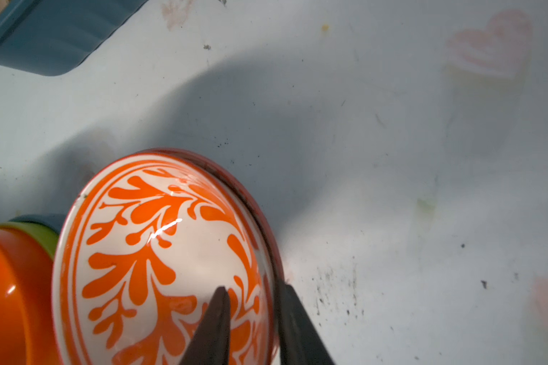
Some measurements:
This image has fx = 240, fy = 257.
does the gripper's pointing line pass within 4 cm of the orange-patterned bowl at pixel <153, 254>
No.
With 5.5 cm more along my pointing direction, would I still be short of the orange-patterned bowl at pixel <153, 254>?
No.
